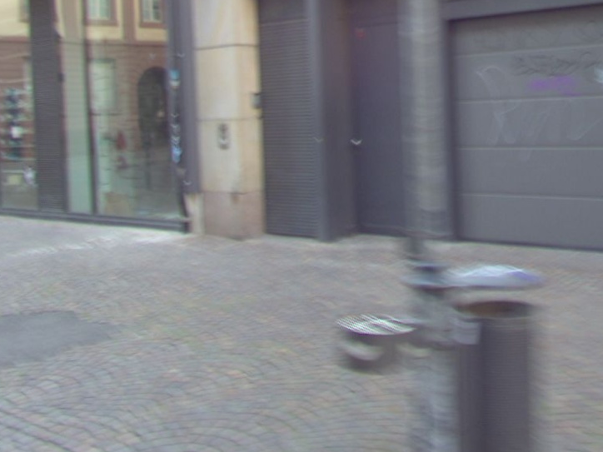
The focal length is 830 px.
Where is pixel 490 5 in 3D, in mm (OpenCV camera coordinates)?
(1884, -2141, 8020)

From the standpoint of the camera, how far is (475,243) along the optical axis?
8.59 m

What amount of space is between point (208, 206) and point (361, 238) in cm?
199

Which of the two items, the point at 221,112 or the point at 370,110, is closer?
the point at 370,110

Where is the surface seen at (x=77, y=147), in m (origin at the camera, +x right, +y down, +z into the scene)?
(-3.26, -1.15, 12.90)

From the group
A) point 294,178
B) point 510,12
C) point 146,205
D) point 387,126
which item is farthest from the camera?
point 146,205

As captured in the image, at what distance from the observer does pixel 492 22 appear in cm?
807

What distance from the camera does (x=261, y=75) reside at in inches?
392

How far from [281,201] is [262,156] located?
58 cm

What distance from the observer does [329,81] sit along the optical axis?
30.2ft

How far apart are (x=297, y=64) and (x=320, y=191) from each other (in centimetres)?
145

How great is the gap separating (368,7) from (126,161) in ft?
16.5

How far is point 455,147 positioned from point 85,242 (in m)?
4.96

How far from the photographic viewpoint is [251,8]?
387 inches

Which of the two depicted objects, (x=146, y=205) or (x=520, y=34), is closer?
(x=520, y=34)

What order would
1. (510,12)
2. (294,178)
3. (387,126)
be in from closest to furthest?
(510,12), (387,126), (294,178)

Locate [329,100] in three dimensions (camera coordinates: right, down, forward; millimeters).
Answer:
(303, -1342, 9149)

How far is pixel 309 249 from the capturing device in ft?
30.1

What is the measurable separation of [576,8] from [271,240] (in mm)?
4468

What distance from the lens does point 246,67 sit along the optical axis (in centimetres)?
985

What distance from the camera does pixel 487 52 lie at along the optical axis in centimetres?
814

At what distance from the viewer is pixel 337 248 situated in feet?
29.7

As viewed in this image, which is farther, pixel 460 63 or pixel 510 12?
pixel 460 63
